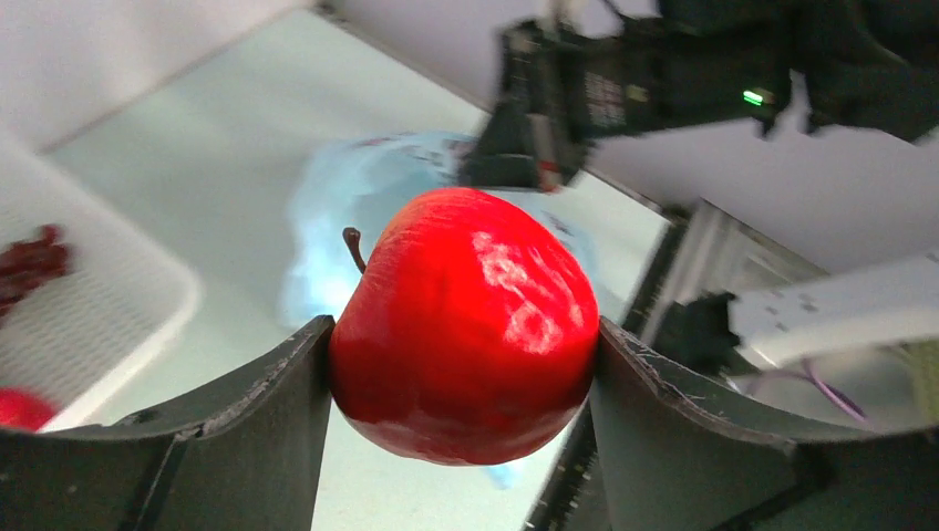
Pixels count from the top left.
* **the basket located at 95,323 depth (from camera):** 48 cm
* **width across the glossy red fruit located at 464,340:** 6 cm
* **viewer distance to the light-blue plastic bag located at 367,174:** 33 cm
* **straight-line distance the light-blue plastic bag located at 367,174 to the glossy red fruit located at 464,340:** 25 cm
